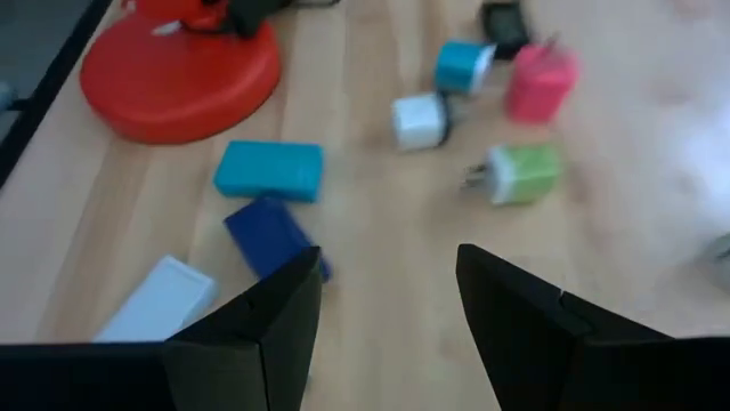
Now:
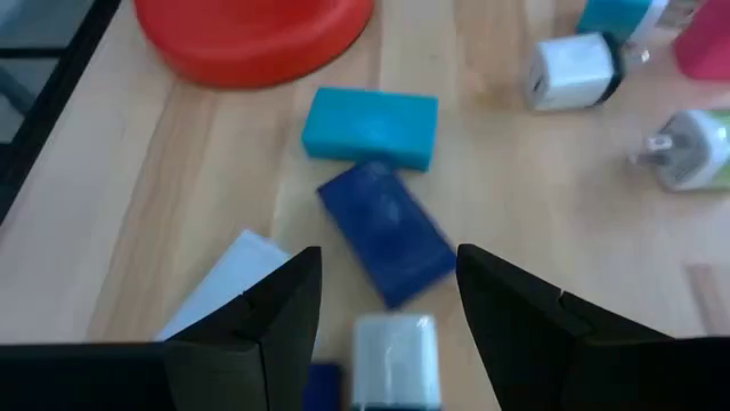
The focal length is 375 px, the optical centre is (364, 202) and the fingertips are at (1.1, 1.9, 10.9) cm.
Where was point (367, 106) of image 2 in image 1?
[268, 155]
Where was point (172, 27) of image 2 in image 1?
[111, 97]
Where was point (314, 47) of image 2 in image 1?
[228, 109]
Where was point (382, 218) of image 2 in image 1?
[273, 240]
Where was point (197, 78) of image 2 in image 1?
[133, 136]
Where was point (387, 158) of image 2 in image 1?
[281, 194]
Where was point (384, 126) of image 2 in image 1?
[281, 170]
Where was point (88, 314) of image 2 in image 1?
[35, 323]
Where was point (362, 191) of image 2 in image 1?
[258, 220]
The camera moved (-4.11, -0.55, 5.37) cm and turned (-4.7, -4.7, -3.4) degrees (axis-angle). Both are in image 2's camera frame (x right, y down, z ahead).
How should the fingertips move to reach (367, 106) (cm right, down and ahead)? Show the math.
Match in image 1: (268, 155)
Lens distortion: small
Without the rotation = (268, 155) rotated by (4.7, 4.7, 3.4) degrees = (303, 120)
Parallax in x = 303 − 367 = -64 px
Pixels from centre = 303 − 364 = -61 px
Depth = (focal length × move right − pixels from centre × move ahead) ÷ parallax = (375 × (-4.11) − (-61) × 5.37) ÷ (-64) = (-1541.25 − (-327.57)) ÷ (-64) = -1213.68 ÷ (-64) = 19.0 cm
Right of the camera = (x − centre x) × depth ÷ focal length = (367 − 364) × 19.0 ÷ 375 = 0.2 cm
Down from the camera = (y − centre y) × depth ÷ focal length = (106 − 202) × 19.0 ÷ 375 = -4.9 cm
Offset = (right, down, depth) − fingertips = (0.2, -4.9, 19.0) − (1.1, 1.9, 10.9) = (-0.9, -6.8, 8.1) cm
Is that point where the fingertips would close? no
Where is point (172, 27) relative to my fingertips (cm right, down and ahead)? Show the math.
Match in image 1: (111, 97)
Lens distortion: small
Without the rotation = (111, 97) rotated by (4.7, 4.7, 3.4) degrees = (155, 55)
Parallax in y = 55 − 27 = 28 px
Pixels from centre = 55 − 202 = -147 px
Depth = (focal length × move down − pixels from centre × move ahead) ÷ parallax = (375 × (-0.55) − (-147) × 5.37) ÷ 28 = (-206.25 − (-789.39)) ÷ 28 = 583.14 ÷ 28 = 20.8 cm
Right of the camera ≈ -10.8 cm
Down from the camera ≈ -9.8 cm
Offset = (right, down, depth) − fingertips = (-10.8, -9.8, 20.8) − (1.1, 1.9, 10.9) = (-11.9, -11.7, 9.9) cm
Is that point where the fingertips would close? no
